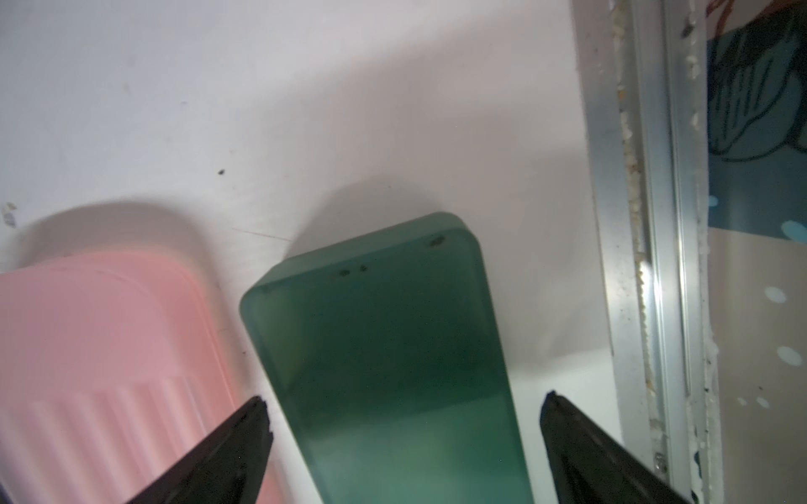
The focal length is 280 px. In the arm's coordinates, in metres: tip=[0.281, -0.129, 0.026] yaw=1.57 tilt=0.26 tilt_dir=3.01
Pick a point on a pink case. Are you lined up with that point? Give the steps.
Pink case: at (101, 332)
Spot straight below the gripper: (404, 379)
Offset right in the picture ≈ -0.102 m
Offset up in the picture ≈ 0.024 m
Picture right, in the arm's axes = (cos(yaw), sin(yaw)) = (cos(1.57), sin(1.57)) = (0.001, 1.000)
Picture up, in the arm's axes = (-sin(yaw), cos(yaw)) = (-1.000, 0.001)
Move = offset right × picture right + offset up × picture up = -0.102 × (0.001, 1.000) + 0.024 × (-1.000, 0.001) = (-0.024, -0.102) m
New position = tip + move = (0.281, -0.129) + (-0.024, -0.102) = (0.257, -0.231) m
Distance to move = √((-0.024)² + (-0.102)²) = 0.105 m
Lined up (within 0.02 m)? 0.105 ≥ 0.02, so no
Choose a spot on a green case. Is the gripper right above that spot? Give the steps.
Green case: at (384, 348)
Spot straight below the gripper: (404, 379)
Offset right in the picture ≈ -0.007 m
Offset up in the picture ≈ 0.027 m
Picture right, in the arm's axes = (cos(yaw), sin(yaw)) = (cos(1.57), sin(1.57)) = (0.001, 1.000)
Picture up, in the arm's axes = (-sin(yaw), cos(yaw)) = (-1.000, 0.001)
Move = offset right × picture right + offset up × picture up = -0.007 × (0.001, 1.000) + 0.027 × (-1.000, 0.001) = (-0.027, -0.007) m
New position = tip + move = (0.281, -0.129) + (-0.027, -0.007) = (0.254, -0.136) m
Distance to move = √((-0.027)² + (-0.007)²) = 0.028 m
Lined up (within 0.02 m)? 0.028 ≥ 0.02, so no
